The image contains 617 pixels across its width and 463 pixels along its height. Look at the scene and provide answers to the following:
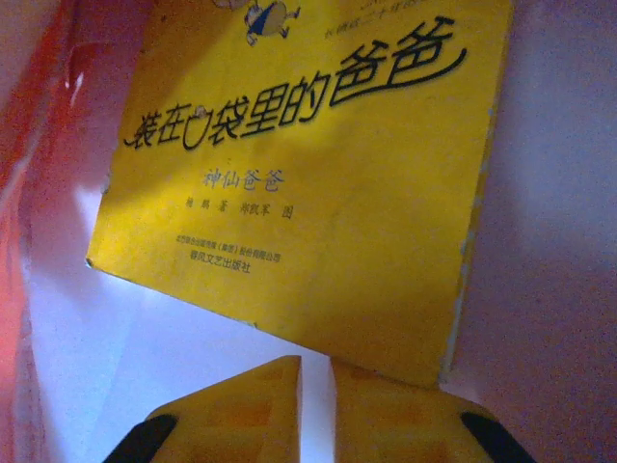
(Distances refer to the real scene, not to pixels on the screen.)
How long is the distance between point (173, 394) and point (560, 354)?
0.444ft

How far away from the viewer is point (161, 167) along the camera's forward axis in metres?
0.140

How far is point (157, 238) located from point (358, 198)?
81 mm

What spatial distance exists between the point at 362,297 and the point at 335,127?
41 mm

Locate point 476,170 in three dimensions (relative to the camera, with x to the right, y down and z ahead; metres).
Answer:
(0.032, -0.012, 0.071)

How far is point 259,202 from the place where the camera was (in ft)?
0.341

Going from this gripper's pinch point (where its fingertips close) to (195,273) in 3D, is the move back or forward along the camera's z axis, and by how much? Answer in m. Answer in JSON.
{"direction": "forward", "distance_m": 0.022}

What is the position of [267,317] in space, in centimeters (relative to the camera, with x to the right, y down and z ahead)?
(-1.1, 2.1, 9.5)

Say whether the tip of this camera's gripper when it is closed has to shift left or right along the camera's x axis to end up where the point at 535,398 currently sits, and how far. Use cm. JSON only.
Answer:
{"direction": "right", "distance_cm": 4.7}

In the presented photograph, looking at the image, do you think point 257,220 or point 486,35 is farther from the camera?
point 257,220

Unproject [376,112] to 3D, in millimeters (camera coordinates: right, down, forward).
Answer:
(15, -28, 85)

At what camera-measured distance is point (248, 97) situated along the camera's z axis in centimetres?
11.7

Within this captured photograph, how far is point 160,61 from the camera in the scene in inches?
6.23

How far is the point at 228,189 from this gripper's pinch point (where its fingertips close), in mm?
59

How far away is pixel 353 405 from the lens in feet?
0.218

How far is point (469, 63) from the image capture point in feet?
0.248

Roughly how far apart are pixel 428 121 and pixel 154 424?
7.6 centimetres

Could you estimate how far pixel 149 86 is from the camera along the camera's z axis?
16.0cm

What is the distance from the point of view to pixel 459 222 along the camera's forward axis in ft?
0.234

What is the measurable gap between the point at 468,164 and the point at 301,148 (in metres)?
0.043

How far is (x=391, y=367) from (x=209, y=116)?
0.099 m

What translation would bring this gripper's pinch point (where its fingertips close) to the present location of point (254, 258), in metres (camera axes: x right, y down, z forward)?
(-0.016, -0.029, 0.008)

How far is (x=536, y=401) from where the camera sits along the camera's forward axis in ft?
0.264

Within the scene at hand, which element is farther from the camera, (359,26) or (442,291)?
(359,26)
